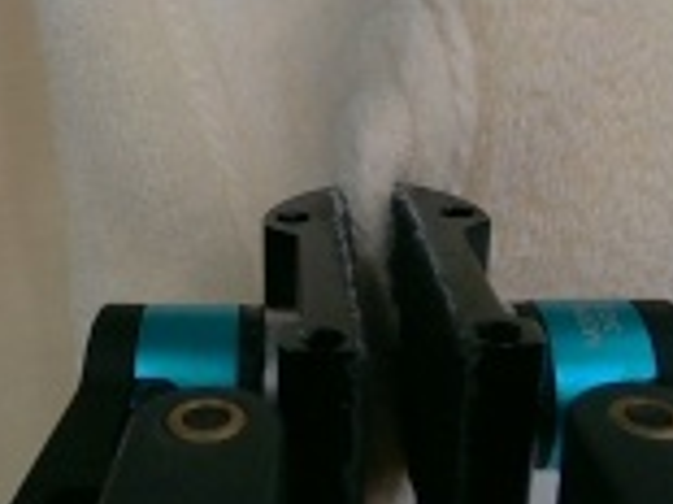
### Tell me the distance from the camera to the spot at (401,293). (in m) Just the number.
0.112

### Which is farther away in this picture, the spot at (536,406) or the spot at (284,223)?
spot at (284,223)

### What's the distance from my viewpoint to the spot at (245,223) in m? Just the number.
0.169

### depth of the spot at (505,336)
(in m) Just the number.
0.083

### Tell me how far it is between the spot at (149,102) and the spot at (193,210). (in m) Just the number.
0.024

### If I'm looking through this camera, how far away is the spot at (149,102) in m? Just the number.
0.178

